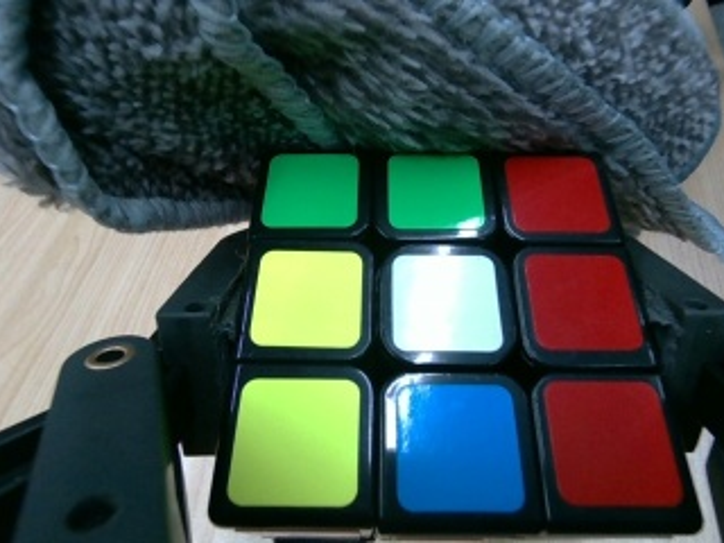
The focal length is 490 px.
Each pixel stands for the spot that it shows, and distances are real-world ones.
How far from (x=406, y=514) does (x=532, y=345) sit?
0.098 feet

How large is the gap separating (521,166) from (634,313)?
33mm

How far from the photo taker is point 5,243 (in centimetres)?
31.0

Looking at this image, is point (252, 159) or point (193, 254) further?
point (193, 254)

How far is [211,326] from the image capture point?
2.89 inches

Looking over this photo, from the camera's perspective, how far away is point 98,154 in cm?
9.7

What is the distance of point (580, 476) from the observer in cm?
6.2

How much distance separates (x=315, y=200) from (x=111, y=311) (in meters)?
0.210

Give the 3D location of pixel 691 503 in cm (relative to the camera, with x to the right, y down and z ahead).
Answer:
(4.2, 3.0, 6.0)

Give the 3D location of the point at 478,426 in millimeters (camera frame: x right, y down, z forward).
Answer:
(16, 21, 67)

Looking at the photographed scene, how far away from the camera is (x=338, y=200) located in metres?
0.087

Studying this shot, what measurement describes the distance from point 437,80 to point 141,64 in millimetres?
53

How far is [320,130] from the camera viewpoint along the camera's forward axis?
90 mm

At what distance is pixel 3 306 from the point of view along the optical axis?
27.8 centimetres

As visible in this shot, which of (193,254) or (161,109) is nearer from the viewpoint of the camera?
(161,109)

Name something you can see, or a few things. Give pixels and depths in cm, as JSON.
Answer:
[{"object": "cube", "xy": [453, 340], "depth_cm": 7.4}, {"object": "cloth", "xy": [363, 91], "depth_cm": 9.6}]

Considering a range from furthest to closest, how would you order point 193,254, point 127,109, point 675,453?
point 193,254 > point 127,109 > point 675,453

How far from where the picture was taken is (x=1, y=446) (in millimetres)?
66
